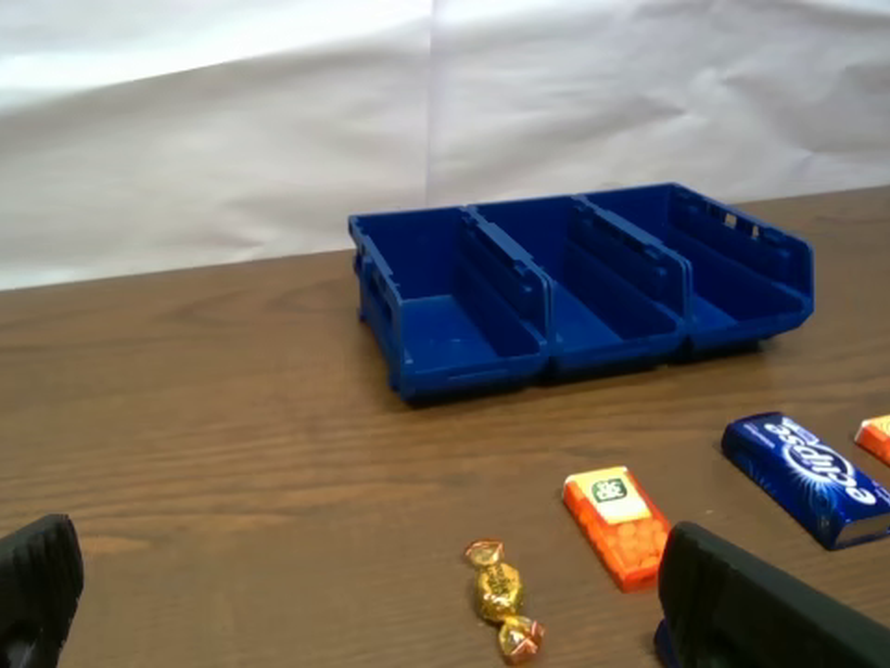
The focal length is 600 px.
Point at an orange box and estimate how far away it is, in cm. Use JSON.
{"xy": [614, 524], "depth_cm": 29.6}
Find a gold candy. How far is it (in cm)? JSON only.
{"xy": [499, 592], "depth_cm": 26.8}
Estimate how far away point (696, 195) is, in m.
0.48
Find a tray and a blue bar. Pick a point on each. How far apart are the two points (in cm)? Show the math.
Tray: pixel (575, 281), depth ≈ 50.8 cm
Blue bar: pixel (811, 477), depth ≈ 29.9 cm
Difference across the image ≈ 12.5 cm
Depth difference = 50.8 - 29.9 = 20.9 cm
Total distance = √(difference across the image² + depth difference²) = √(12.5² + 20.9²) = 24.4 cm
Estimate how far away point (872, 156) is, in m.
0.70
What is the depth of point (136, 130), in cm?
52.9
